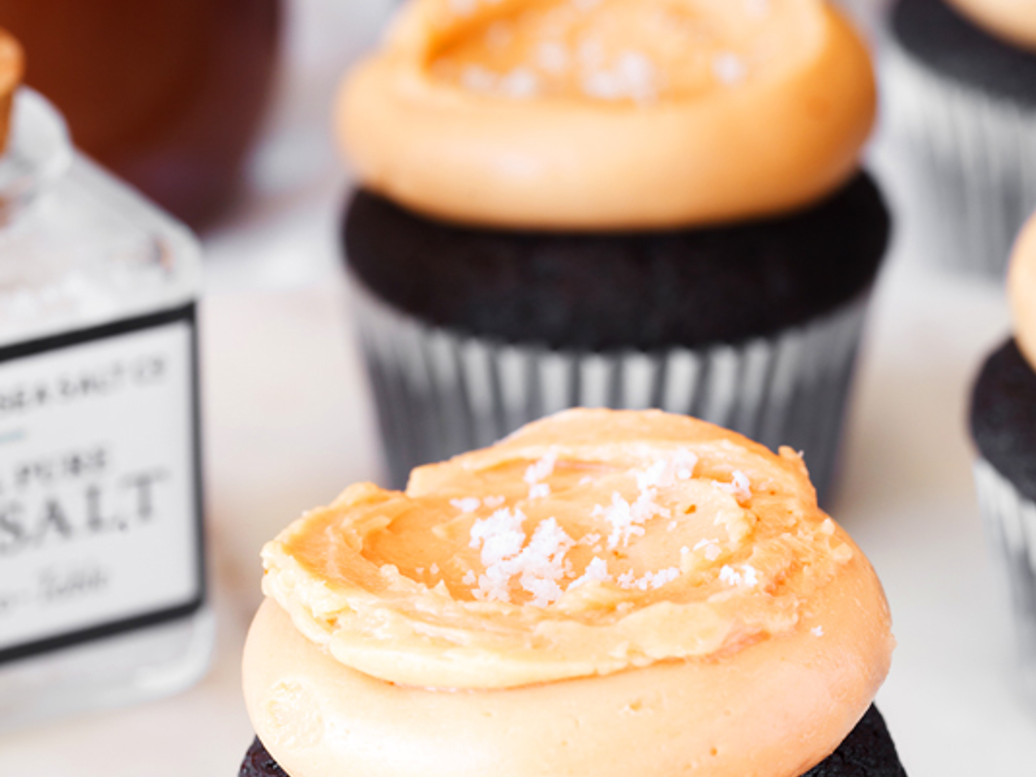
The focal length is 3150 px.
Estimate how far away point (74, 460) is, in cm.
40.2
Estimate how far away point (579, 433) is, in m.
0.350
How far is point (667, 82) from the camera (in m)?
0.444
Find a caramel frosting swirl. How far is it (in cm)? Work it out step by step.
Pixel: (564, 632)
Edge pixels: (244, 679), (878, 597)
Size in pixels = √((878 − 244)² + (679 − 597)²) = 639 px
Actual size ≈ 6.4 cm
Distance from the camera = focal length × actual size / size in pixels = 3150 × 6.4 / 639 = 31.5 cm
